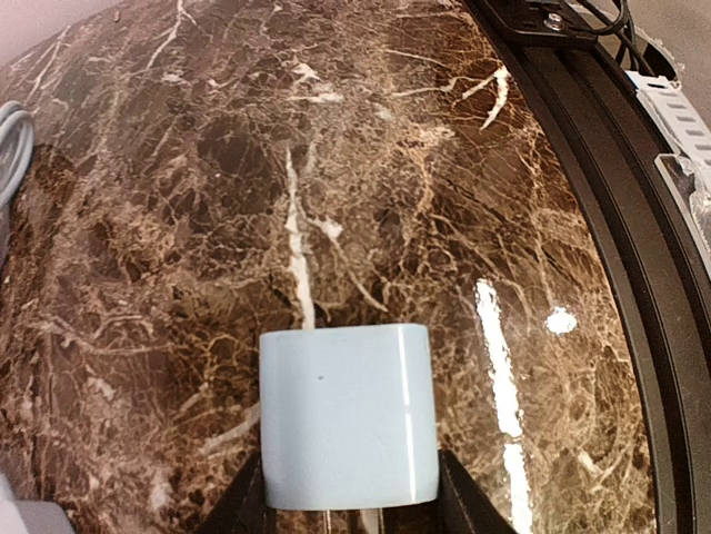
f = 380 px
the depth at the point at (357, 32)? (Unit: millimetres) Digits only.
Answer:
202
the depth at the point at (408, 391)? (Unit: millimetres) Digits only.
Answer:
80
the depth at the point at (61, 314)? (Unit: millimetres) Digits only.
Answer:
137
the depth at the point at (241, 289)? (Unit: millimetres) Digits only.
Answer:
134
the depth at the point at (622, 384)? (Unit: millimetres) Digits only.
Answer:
104
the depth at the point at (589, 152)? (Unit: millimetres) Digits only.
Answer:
147
